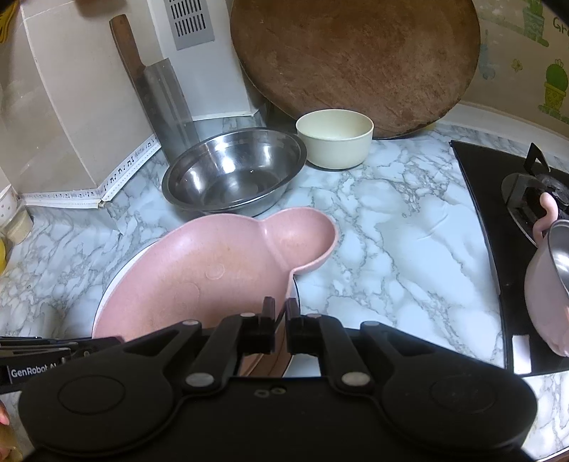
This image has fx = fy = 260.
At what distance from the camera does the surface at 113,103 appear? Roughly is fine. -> Around 0.30 m.
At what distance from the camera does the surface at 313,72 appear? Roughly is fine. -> Around 0.34 m.
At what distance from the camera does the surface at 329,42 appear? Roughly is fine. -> Around 0.30 m.
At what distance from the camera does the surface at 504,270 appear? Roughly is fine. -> Around 0.21 m.
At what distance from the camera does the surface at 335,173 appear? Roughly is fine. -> Around 0.37 m.
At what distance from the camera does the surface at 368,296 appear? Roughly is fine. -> Around 0.24 m.
